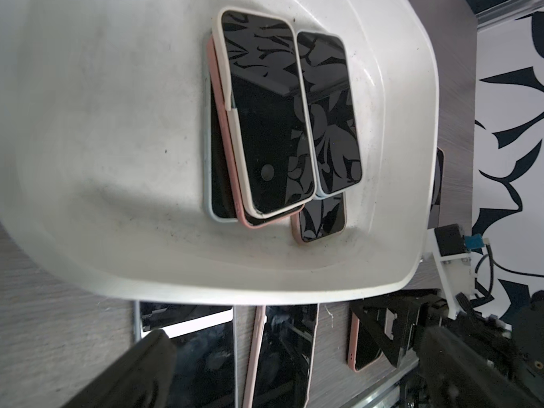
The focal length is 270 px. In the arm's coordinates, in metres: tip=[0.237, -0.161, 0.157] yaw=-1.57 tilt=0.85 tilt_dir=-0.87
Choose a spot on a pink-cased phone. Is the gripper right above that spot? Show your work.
Pink-cased phone: pixel (209, 44)
Spot straight below the gripper: (214, 300)
Gap right in the picture ≈ 0.025 m
Gap up in the picture ≈ 0.166 m
Picture right, in the arm's axes = (cos(yaw), sin(yaw)) = (cos(-1.57), sin(-1.57)) = (0.001, -1.000)
Picture up, in the arm's axes = (-sin(yaw), cos(yaw)) = (1.000, 0.001)
Move = gap right × picture right + gap up × picture up = 0.025 × (0.001, -1.000) + 0.166 × (1.000, 0.001) = (0.166, -0.025) m
Goal = tip + move = (0.237, -0.161) + (0.166, -0.025) = (0.403, -0.186) m
Length of the move = √(0.166² + (-0.025)²) = 0.168 m
Lined up (within 0.02 m)? 0.168 ≥ 0.02, so no
